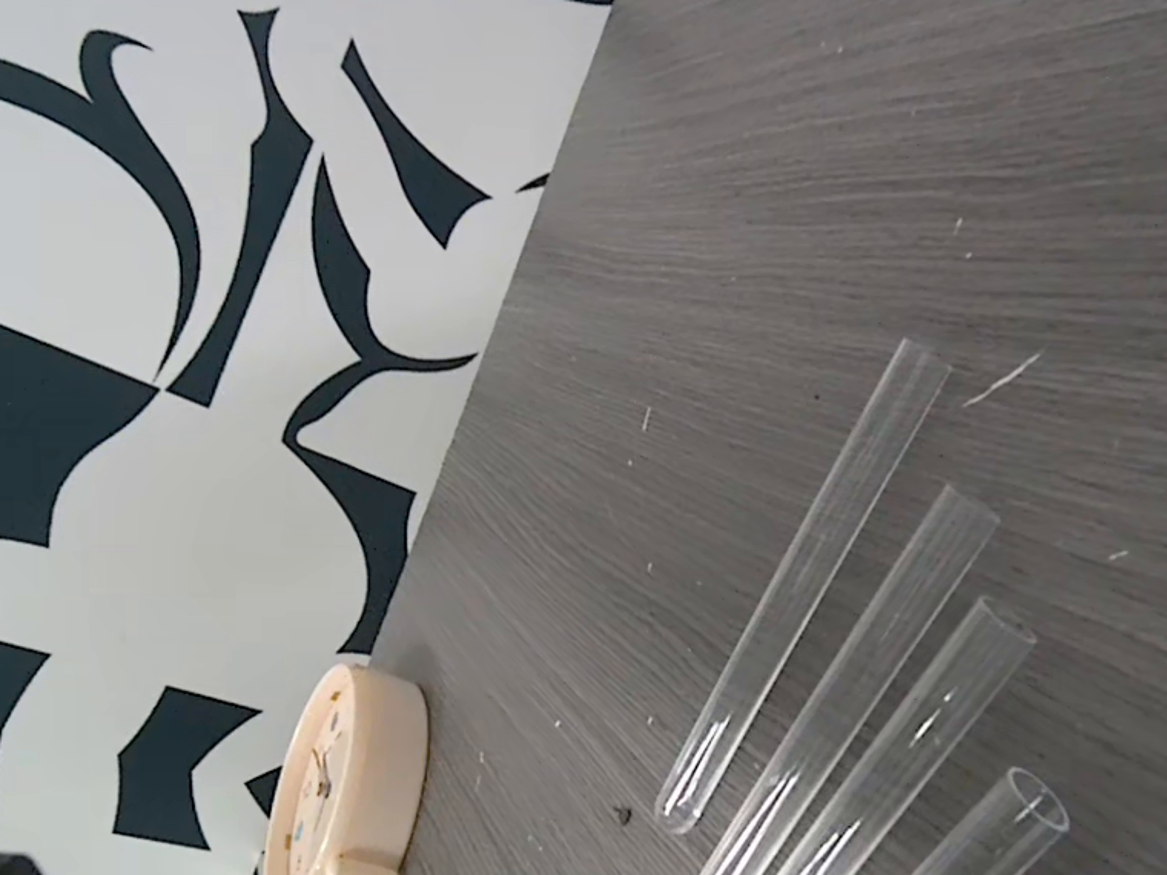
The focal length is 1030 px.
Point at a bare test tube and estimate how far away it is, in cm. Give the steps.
Position in the image: (915, 373)
Opposite edges: (666, 828), (928, 349)
Size in the image = sqrt((928 - 666)^2 + (828 - 349)^2) = 546 px
Physical size: about 15.9 cm
Distance = focal length * physical size / size in the image = 1030 * 15.9 / 546 = 30.0 cm
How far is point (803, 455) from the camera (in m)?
0.33
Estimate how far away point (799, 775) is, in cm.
28.5
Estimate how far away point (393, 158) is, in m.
0.63
